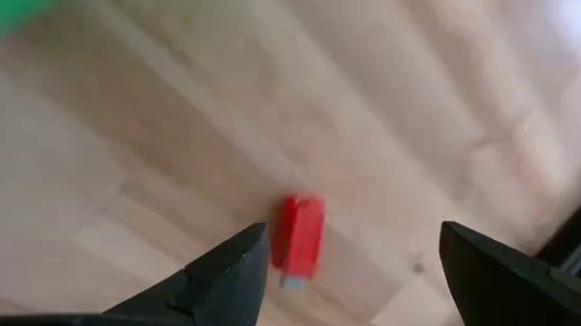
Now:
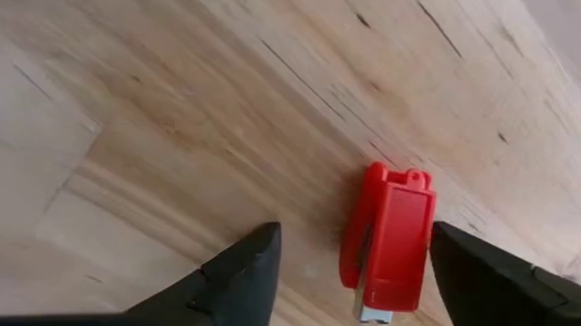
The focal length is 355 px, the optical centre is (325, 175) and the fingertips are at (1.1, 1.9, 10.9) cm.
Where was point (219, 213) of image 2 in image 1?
[198, 227]
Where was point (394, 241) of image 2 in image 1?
[302, 238]
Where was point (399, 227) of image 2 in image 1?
[305, 230]
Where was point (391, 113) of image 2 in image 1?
[299, 166]
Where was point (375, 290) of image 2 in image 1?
[292, 270]
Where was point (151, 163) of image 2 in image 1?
[158, 195]
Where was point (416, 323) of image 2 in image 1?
[314, 291]
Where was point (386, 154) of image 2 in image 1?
[297, 190]
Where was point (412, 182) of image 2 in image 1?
[312, 205]
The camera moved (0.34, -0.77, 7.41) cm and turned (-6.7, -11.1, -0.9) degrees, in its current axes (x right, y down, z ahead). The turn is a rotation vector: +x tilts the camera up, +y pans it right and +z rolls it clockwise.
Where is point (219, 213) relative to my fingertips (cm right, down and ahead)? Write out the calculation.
Same point in image 1: (198, 227)
Lens distortion: small
With the camera's turn undone = (198, 227) rotated by (6.7, 11.1, 0.9) degrees = (272, 182)
Disparity in x = 272 - 219 = 53 px
Pixels from centre = 272 - 325 = -53 px
Depth = (focal length * move right - pixels from centre * move ahead) / disparity = (355 * 0.34 - (-53) * 7.41) / 53 = (120.7 - (-392.73)) / 53 = 513.43 / 53 = 9.7 cm
Right of the camera = (x - centre x) * depth / focal length = (219 - 325) * 9.7 / 355 = -2.9 cm
Down from the camera = (y - centre y) * depth / focal length = (213 - 175) * 9.7 / 355 = 1.0 cm
Offset = (right, down, depth) - fingertips = (-2.9, 1.0, 9.7) - (1.1, 1.9, 10.9) = (-4.0, -0.9, -1.2) cm
Between the fingers? maybe
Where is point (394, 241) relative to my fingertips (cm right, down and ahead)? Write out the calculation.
Same point in image 1: (302, 238)
Lens distortion: small
With the camera's turn undone = (302, 238) rotated by (6.7, 11.1, 0.9) degrees = (370, 196)
Disparity in y = 196 - 241 = -45 px
Pixels from centre = 196 - 175 = 21 px
Depth = (focal length * move down - pixels from centre * move ahead) / disparity = (355 * (-0.77) - 21 * 7.41) / (-45) = (-273.35 - 155.61) / (-45) = -428.96 / (-45) = 9.5 cm
Right of the camera = (x - centre x) * depth / focal length = (394 - 325) * 9.5 / 355 = 1.8 cm
Down from the camera = (y - centre y) * depth / focal length = (241 - 175) * 9.5 / 355 = 1.8 cm
Offset = (right, down, depth) - fingertips = (1.8, 1.8, 9.5) - (1.1, 1.9, 10.9) = (0.7, -0.1, -1.4) cm
Between the fingers? yes
